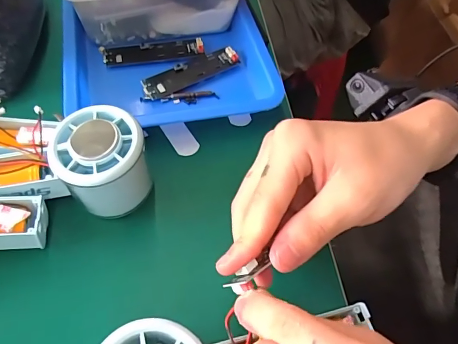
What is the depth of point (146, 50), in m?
0.357
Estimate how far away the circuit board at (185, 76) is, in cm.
34.6
